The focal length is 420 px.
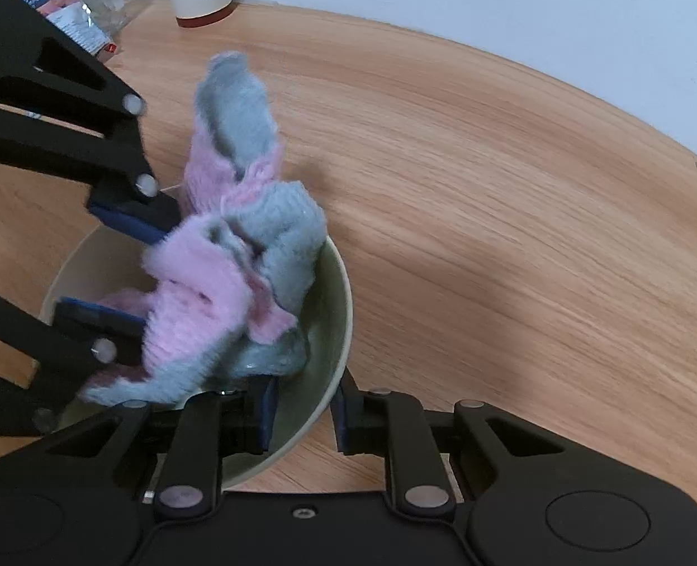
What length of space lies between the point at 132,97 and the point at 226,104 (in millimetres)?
35

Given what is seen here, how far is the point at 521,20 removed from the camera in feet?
0.932

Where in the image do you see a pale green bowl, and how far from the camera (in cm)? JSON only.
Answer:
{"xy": [338, 285], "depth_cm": 14.4}

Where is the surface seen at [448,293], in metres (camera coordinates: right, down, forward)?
(0.051, 0.005, 0.211)

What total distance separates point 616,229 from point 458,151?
11.7 centimetres

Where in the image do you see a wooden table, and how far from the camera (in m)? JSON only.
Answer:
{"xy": [505, 185], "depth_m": 0.245}

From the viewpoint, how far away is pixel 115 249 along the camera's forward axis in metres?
0.148

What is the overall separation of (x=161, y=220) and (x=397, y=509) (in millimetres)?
109

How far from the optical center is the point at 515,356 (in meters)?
0.192

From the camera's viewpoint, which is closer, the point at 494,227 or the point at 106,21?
the point at 494,227

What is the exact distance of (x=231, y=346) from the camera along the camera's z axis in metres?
0.123

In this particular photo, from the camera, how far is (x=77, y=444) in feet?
0.228

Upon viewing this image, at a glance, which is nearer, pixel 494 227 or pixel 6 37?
pixel 6 37

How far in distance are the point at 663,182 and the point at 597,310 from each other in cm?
14.8

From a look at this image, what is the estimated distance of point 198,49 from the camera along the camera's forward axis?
1.145ft

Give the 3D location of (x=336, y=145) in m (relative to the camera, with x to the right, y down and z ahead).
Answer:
(-0.007, -0.091, 0.265)

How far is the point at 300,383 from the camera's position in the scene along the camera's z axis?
140 mm

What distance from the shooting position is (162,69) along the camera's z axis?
1.099ft

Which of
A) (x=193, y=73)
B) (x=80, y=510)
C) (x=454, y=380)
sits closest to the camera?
(x=80, y=510)
